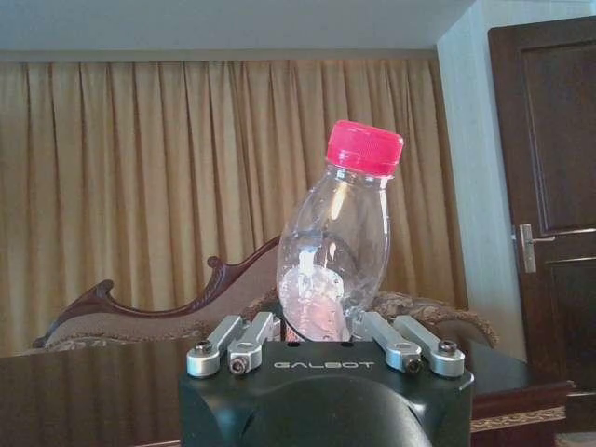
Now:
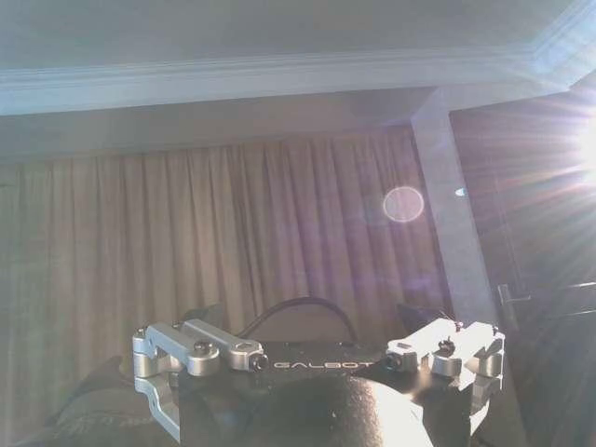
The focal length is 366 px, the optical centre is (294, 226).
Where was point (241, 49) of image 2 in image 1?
out of view
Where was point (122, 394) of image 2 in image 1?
[114, 319]
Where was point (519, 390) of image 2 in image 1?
[528, 332]
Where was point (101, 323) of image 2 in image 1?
[89, 248]
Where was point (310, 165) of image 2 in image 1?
[320, 90]
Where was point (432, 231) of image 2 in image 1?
[444, 171]
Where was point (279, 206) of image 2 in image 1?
[284, 133]
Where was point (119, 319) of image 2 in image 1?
[108, 245]
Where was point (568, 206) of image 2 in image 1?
out of view
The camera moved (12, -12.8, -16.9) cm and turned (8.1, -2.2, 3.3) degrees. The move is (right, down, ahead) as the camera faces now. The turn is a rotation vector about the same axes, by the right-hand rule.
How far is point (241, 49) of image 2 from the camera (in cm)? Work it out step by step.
Same point in image 1: out of view, so can't triangulate
Estimated depth ≈ 203.3 cm
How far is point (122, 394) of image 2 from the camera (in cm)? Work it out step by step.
Same point in image 1: (114, 319)
Lens distortion: small
Corrected for the turn = (114, 319) rotated by (-8.1, 2.2, -3.3) degrees = (130, 385)
Disparity in y = 385 − 394 = -9 px, too small to triangulate
Estimated depth ≈ 190.9 cm
